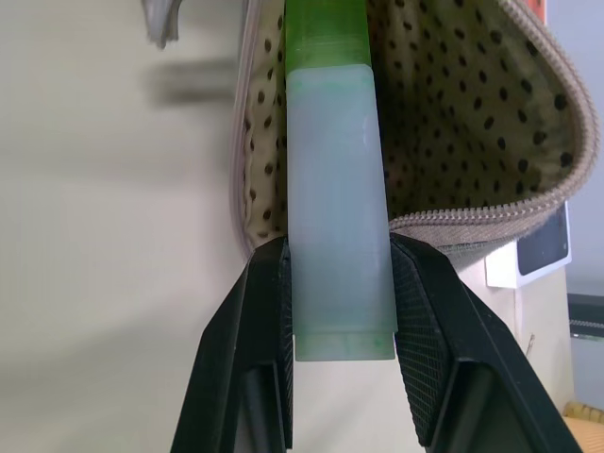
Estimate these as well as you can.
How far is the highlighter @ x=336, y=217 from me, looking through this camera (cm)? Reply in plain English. 9.0 centimetres, roughly.
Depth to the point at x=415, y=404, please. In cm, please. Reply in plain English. About 7.5 centimetres.
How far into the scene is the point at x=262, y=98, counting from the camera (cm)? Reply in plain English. It's roughly 11.6 centimetres from the lens.
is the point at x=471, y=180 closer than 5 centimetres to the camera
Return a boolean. False
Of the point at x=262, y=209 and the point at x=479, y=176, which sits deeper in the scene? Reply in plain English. Farther: the point at x=262, y=209
